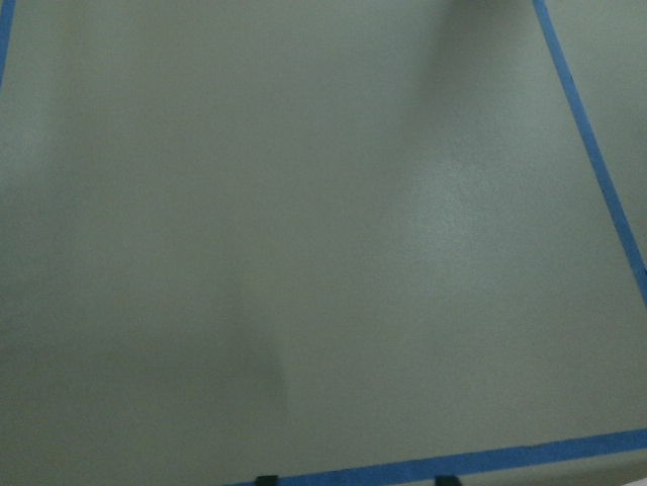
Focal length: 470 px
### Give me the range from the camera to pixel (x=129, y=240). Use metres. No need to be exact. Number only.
0.27

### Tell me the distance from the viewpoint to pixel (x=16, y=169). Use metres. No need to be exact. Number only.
0.28

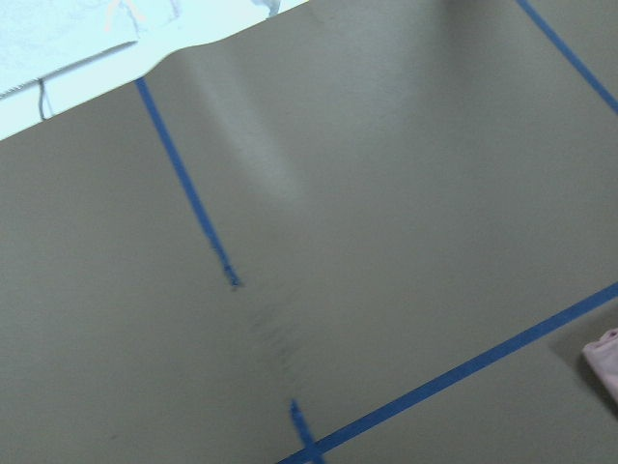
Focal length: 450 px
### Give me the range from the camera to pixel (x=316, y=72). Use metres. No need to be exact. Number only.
0.46

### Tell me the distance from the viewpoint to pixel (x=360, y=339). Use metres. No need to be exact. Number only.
0.38

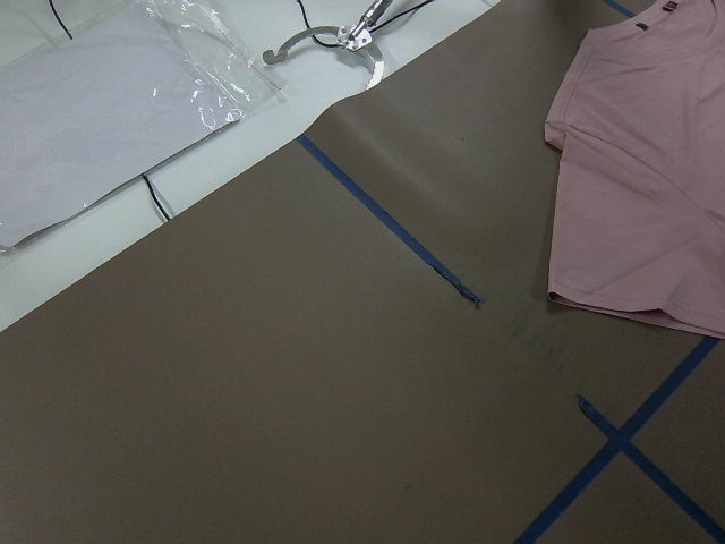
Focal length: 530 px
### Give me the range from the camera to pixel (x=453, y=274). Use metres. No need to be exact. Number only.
0.47

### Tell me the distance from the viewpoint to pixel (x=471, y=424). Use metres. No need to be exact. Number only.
0.41

